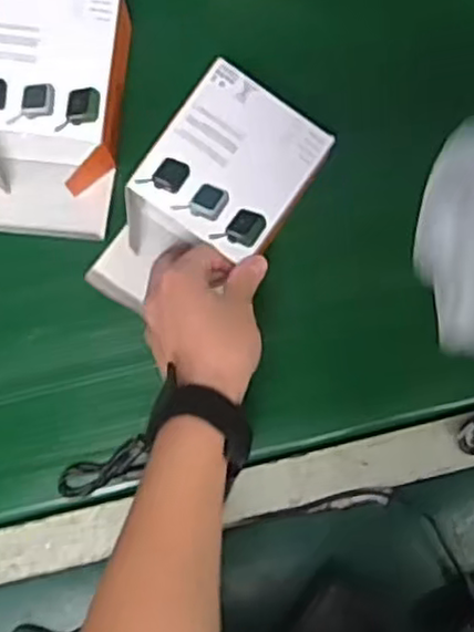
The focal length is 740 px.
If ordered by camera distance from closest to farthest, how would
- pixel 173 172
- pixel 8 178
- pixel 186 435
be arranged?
1. pixel 186 435
2. pixel 173 172
3. pixel 8 178

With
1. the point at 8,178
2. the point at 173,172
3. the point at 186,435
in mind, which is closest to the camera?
the point at 186,435

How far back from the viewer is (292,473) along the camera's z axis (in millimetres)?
545

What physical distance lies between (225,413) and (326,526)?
0.170 meters

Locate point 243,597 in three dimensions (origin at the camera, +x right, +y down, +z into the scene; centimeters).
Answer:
(0.4, 20.7, 53.5)

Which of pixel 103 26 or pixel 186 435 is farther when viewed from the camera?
pixel 103 26

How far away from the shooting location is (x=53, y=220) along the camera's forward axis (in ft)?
1.819

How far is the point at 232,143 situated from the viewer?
1.676 ft

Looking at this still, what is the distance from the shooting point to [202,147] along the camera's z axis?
51.2 cm

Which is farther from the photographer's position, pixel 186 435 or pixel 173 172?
pixel 173 172

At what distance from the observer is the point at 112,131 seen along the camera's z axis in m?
0.536

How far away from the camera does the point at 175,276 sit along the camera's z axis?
1.514 feet

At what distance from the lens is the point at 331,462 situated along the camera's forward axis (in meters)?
0.539

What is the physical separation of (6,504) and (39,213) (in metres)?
0.216

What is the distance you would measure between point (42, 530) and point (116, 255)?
0.209 metres

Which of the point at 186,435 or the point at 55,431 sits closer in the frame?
the point at 186,435

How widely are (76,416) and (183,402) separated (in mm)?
157

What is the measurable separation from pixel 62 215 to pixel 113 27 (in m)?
0.135

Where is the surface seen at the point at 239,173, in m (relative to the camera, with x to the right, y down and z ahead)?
(0.002, -0.097, 0.512)

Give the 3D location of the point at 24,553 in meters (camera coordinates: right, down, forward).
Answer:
(-0.156, 0.175, 0.541)

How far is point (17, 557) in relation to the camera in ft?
1.775

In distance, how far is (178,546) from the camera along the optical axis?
366 mm

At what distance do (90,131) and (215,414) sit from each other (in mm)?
220
